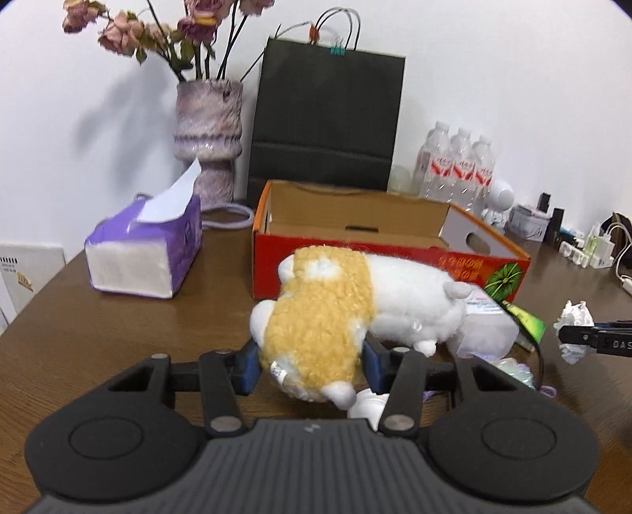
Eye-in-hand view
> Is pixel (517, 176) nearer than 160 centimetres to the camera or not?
Yep.
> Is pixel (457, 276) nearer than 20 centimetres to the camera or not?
Nope.
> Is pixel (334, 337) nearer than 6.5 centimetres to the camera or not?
Nope.
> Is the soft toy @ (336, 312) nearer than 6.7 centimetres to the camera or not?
Nope.
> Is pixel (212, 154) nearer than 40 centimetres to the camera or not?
Nope.
